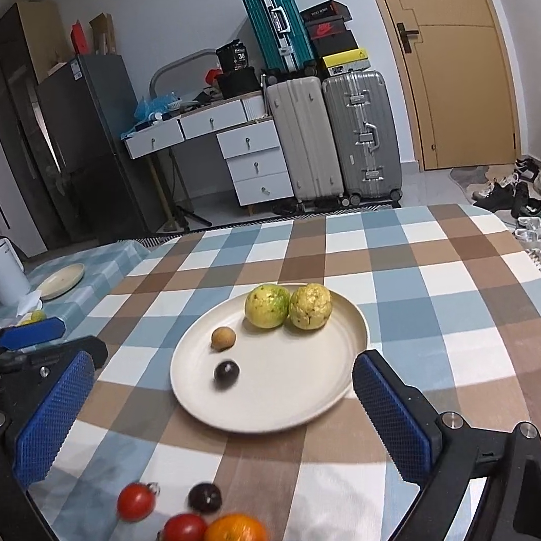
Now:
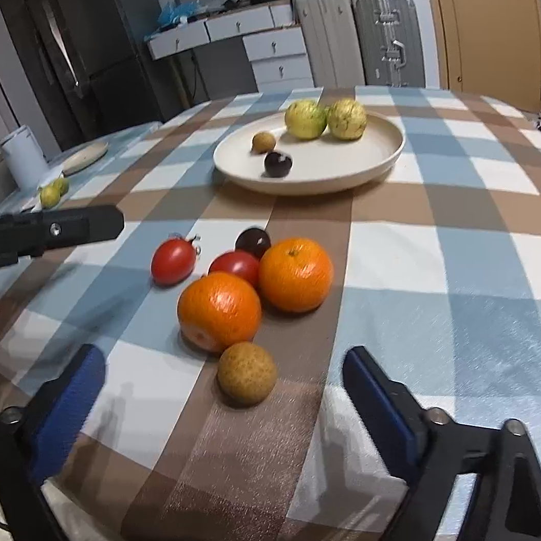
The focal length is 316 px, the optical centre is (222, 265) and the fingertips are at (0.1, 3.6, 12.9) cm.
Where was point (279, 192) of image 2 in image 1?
[232, 431]
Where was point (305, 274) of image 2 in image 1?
out of view
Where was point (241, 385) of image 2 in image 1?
out of view
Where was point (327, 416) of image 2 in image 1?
out of view
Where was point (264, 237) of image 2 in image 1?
[213, 493]
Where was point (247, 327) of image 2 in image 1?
out of view
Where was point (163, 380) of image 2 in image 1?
out of view
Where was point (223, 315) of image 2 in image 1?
out of view
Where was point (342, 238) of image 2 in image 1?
[289, 484]
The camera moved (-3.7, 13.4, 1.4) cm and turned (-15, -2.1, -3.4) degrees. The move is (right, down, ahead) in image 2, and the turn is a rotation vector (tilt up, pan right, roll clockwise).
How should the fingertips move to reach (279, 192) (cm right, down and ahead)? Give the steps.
In image 1: (232, 431)
Lens distortion: too large to triangulate
Depth by eye ≈ 25.7 cm
Right of the camera ≈ 4.8 cm
Down from the camera ≈ -6.1 cm
Offset = (right, down, depth) - fingertips = (4.8, -6.1, 25.7) - (0.1, 3.6, 12.9) = (4.7, -9.7, 12.8) cm
Would closing now pinch that exact spot? no
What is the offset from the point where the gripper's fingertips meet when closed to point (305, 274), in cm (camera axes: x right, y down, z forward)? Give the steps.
In image 1: out of view, so can't triangulate
Depth by eye ≈ 16.1 cm
Right of the camera = (x - centre x) · depth / focal length = (305 - 222) · 16.1 / 316 = 4.2 cm
Down from the camera = (y - centre y) · depth / focal length = (274 - 265) · 16.1 / 316 = 0.5 cm
Offset = (right, down, depth) - fingertips = (4.2, 0.5, 16.1) - (0.1, 3.6, 12.9) = (4.1, -3.1, 3.2) cm
Would closing now pinch that exact spot? no
